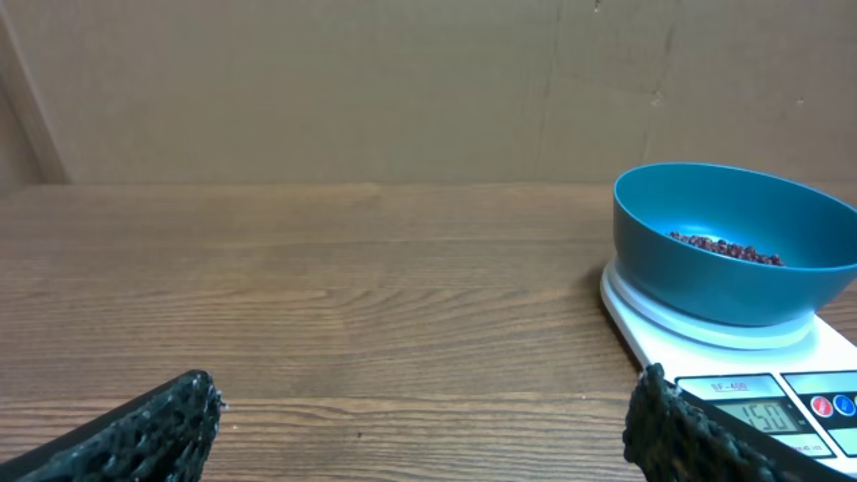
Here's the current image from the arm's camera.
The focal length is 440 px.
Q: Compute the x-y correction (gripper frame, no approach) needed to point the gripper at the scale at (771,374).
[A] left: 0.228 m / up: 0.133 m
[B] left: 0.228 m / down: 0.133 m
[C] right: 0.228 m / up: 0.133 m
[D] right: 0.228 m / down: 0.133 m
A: [D]
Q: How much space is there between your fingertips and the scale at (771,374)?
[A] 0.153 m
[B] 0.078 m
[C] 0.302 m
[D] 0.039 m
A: [C]
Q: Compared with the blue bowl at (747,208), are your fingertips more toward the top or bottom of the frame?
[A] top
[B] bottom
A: [B]
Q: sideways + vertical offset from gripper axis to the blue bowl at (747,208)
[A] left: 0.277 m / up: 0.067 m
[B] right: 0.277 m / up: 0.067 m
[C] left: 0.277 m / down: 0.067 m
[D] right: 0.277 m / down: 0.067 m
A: [D]
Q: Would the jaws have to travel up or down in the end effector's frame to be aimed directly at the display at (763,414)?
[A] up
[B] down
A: [B]
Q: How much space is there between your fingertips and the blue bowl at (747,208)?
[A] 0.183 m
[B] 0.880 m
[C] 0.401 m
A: [C]
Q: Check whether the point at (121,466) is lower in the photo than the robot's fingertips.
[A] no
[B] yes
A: [B]
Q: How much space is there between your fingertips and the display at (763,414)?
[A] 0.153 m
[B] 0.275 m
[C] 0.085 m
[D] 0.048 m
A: [B]
